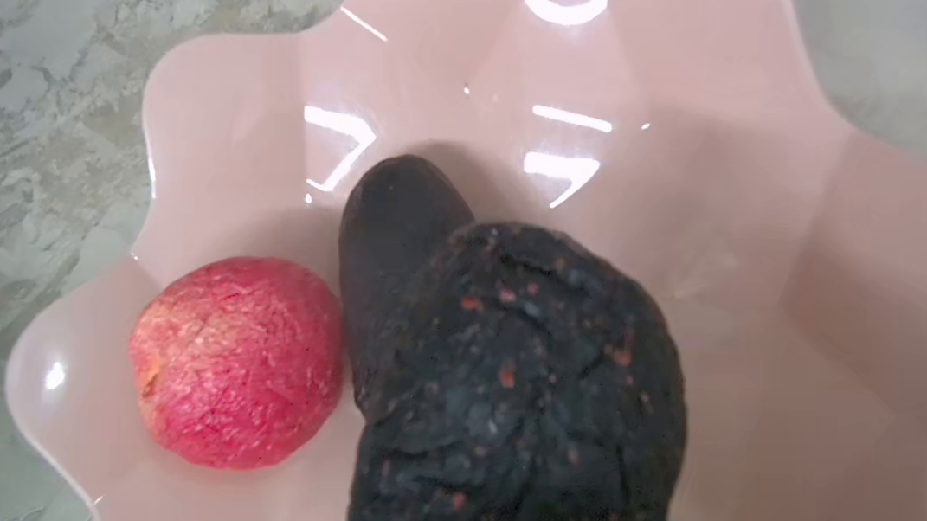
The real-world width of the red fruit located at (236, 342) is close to 2 inches.
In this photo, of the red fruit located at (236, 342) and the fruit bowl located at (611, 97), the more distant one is the fruit bowl.
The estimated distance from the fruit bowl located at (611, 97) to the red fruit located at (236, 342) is 5 inches.
